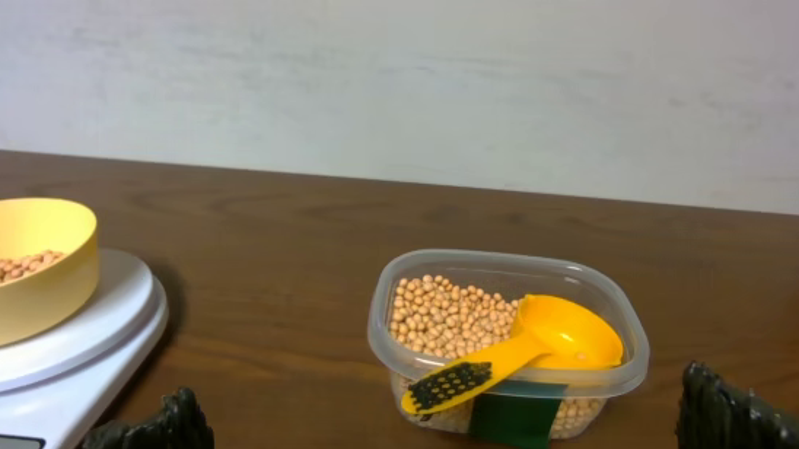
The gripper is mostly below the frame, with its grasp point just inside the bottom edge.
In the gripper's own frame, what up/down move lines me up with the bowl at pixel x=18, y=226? In the gripper frame, the vertical correction needed to align with the bowl at pixel x=18, y=226 is 42 mm down.
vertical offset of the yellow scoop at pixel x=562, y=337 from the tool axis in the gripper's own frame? For the arm to point straight at the yellow scoop at pixel x=562, y=337, its up/down shift in the gripper frame is 100 mm down.
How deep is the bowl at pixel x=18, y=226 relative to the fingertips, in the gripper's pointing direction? Something like 228 mm.
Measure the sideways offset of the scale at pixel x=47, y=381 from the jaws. For the scale at pixel x=47, y=381: 222 mm to the left.
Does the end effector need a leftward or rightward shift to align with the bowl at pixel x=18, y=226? Should be left.
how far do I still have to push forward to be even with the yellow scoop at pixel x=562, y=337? Roughly 184 mm ahead of the tips.
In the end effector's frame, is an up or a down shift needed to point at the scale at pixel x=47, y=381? In gripper coordinates, pointing straight at the scale at pixel x=47, y=381 requires the gripper to move down.
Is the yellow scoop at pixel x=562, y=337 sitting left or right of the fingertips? Right, as far as I can tell.
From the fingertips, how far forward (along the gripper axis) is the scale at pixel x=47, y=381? Something like 144 mm.
